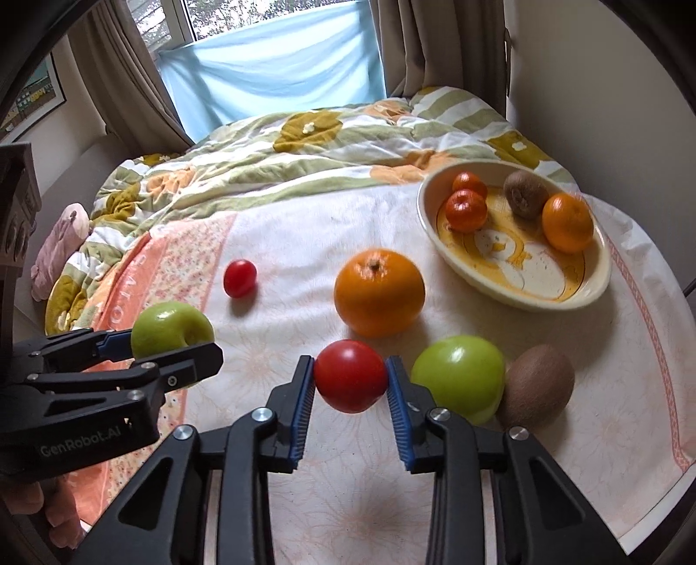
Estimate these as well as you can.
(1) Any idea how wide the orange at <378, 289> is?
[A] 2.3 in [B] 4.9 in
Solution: [A] 2.3 in
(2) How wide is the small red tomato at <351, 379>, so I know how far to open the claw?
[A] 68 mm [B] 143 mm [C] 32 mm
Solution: [C] 32 mm
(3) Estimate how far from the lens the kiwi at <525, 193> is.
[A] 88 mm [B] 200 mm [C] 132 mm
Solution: [B] 200 mm
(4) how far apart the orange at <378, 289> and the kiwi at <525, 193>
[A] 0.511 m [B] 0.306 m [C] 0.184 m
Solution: [C] 0.184 m
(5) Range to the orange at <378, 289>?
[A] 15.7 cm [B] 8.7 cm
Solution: [A] 15.7 cm
